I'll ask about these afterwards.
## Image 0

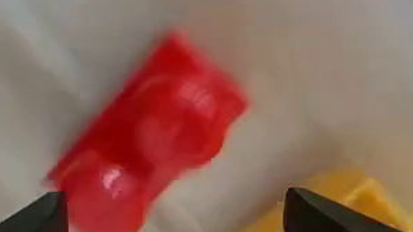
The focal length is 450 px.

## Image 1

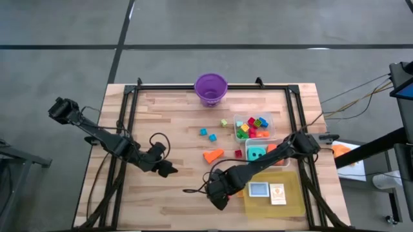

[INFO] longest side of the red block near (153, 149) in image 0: 0.069 m
